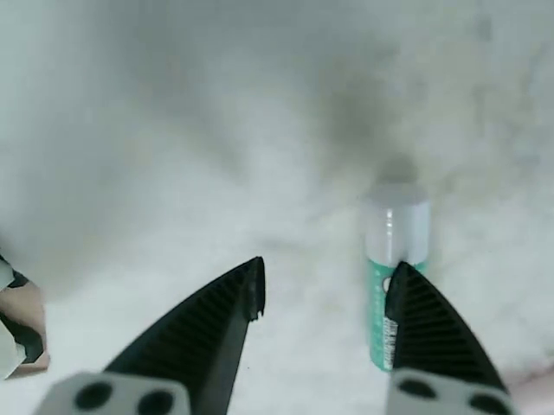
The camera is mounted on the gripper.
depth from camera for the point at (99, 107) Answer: Roughly 5.5 in
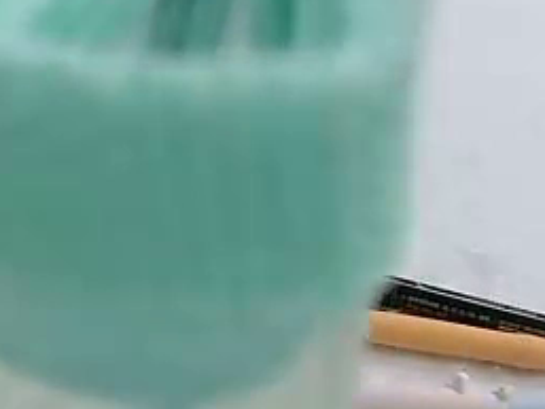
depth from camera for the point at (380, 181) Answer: Roughly 14.4 in
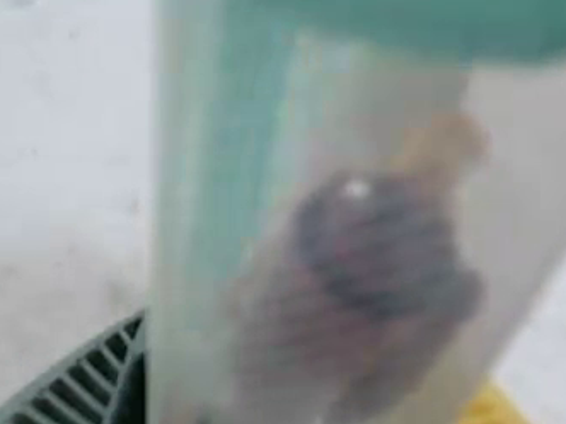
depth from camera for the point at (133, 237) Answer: Roughly 10.7 in
